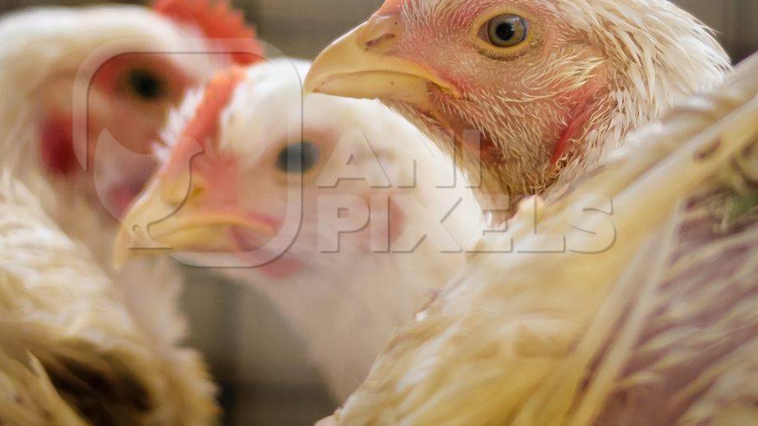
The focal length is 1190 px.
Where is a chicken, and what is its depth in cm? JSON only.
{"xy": [521, 63], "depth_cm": 23.0}
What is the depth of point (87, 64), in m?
0.317
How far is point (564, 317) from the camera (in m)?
0.200
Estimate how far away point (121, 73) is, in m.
0.313
